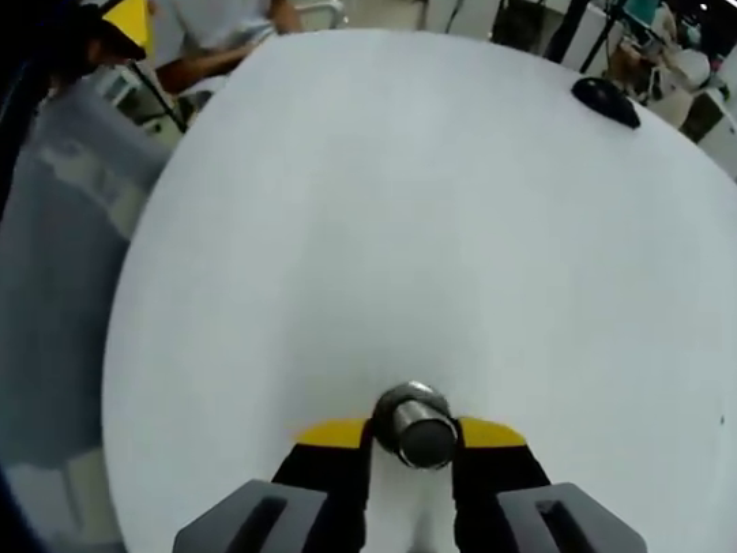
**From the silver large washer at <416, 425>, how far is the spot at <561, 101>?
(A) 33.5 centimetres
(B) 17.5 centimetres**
(A)

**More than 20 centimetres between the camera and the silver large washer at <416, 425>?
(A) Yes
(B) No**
(B)

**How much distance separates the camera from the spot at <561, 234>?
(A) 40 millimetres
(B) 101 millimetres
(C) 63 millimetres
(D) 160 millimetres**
(D)

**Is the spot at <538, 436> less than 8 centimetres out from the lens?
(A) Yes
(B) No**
(B)

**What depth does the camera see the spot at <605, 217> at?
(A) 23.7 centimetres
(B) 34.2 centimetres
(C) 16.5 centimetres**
(C)

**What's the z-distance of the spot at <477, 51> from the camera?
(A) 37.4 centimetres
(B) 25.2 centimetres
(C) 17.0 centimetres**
(B)

